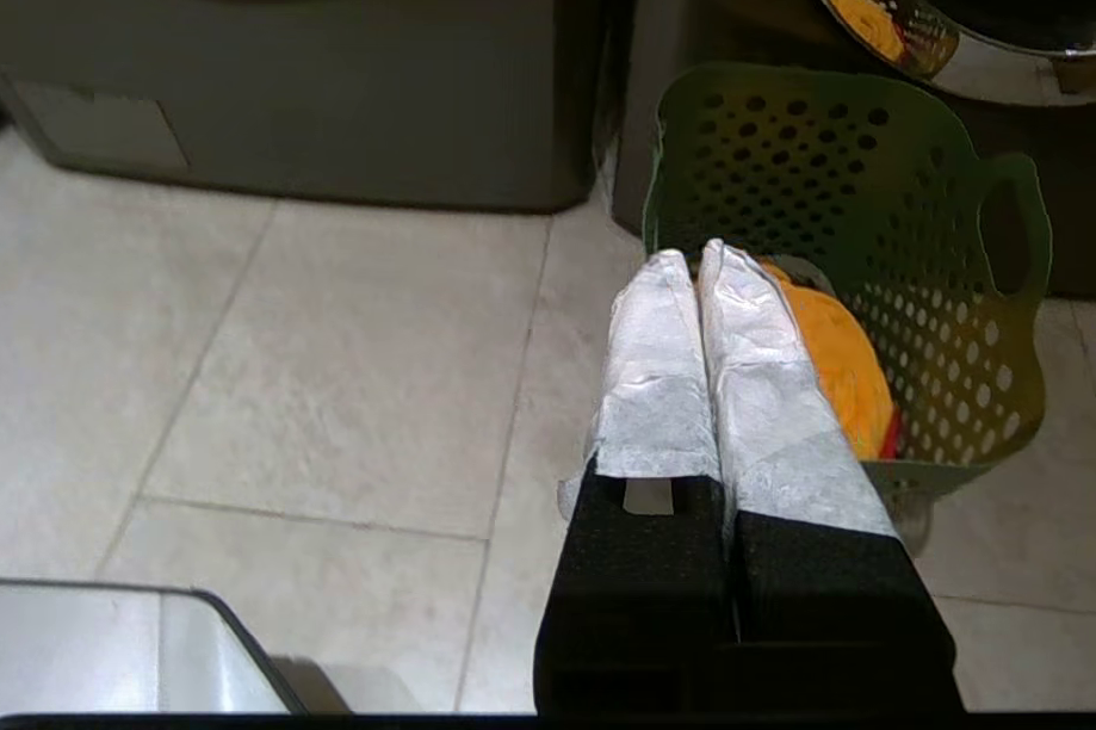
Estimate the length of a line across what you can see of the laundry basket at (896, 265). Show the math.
Real size: about 40.0 cm
Endpoints: (702, 64), (1043, 417)
Apparent size = sqrt((1043 - 702)^2 + (417 - 64)^2) = 491 px
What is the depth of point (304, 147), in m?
0.866
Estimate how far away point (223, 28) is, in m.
0.741
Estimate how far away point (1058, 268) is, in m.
0.935
